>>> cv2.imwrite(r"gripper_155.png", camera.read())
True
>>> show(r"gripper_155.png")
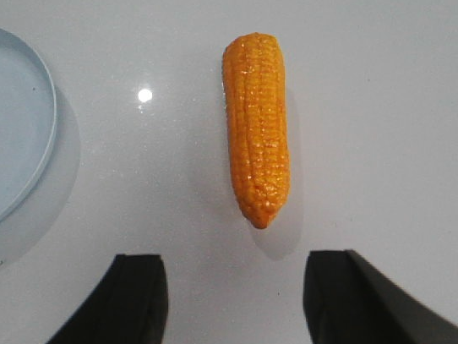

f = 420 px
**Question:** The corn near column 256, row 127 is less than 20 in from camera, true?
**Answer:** yes

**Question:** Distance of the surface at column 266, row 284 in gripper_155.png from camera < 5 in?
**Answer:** no

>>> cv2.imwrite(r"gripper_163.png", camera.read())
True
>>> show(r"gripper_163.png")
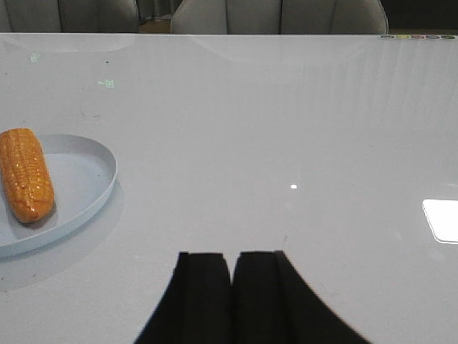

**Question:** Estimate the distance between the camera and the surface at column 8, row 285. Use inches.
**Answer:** 12.3 in

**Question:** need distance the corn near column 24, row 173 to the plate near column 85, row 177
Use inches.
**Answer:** 2.8 in

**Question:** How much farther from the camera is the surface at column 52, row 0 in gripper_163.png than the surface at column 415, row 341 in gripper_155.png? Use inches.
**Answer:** 42.3 in

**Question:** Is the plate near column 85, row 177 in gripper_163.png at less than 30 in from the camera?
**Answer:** yes

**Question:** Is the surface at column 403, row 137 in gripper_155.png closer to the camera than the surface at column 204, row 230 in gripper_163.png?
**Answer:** yes

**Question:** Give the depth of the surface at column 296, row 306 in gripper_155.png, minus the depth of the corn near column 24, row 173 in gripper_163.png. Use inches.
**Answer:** -3.9 in

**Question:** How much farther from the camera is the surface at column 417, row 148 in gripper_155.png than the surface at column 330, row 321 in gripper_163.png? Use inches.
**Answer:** 8.6 in

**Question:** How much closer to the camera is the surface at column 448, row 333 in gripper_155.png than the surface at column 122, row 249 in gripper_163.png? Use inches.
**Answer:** 10.5 in

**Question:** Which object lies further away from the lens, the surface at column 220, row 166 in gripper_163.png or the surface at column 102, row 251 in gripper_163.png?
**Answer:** the surface at column 220, row 166 in gripper_163.png

